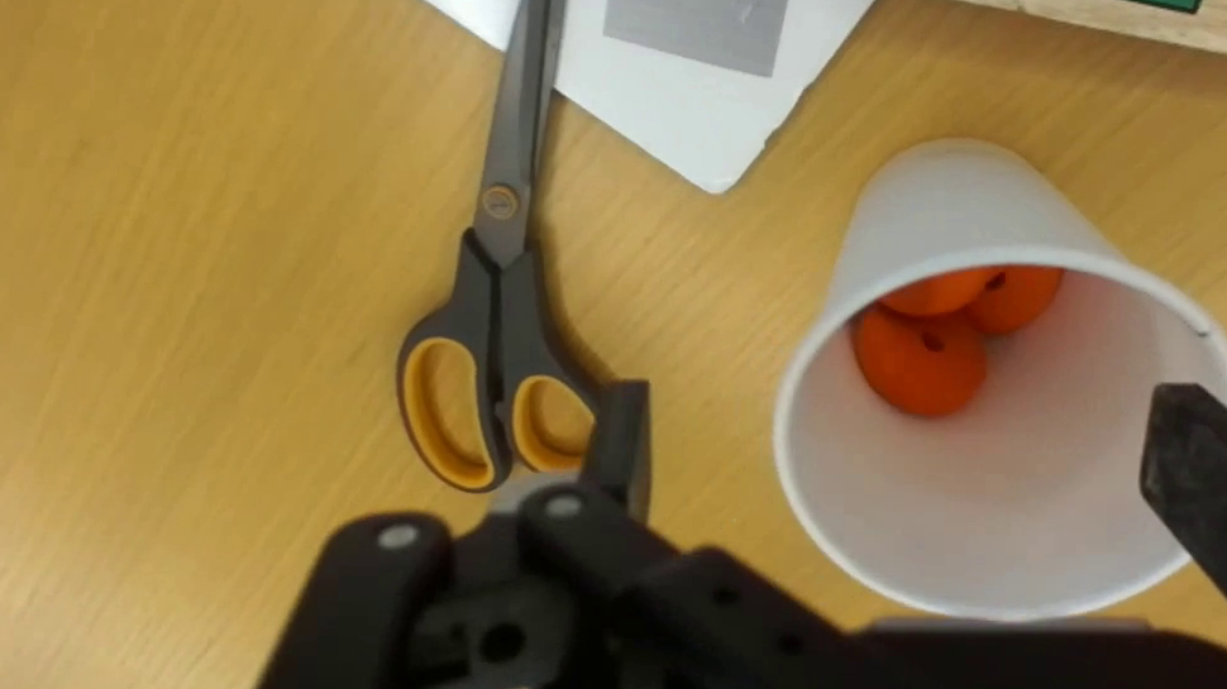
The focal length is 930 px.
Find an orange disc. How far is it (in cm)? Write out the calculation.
Position in the image: (921, 353)
Opposite edges: (914, 414), (924, 318)
Size in pixels = sqrt((924 - 914)**2 + (414 - 318)**2) = 97 px
True size ~ 2.8 cm
Depth = focal length * true size / size in pixels = 930 * 2.8 / 97 = 26.8 cm
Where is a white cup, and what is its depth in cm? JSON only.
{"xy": [978, 511], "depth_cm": 21.6}
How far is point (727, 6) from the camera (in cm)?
25.0
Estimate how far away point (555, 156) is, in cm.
28.1
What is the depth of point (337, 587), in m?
0.10
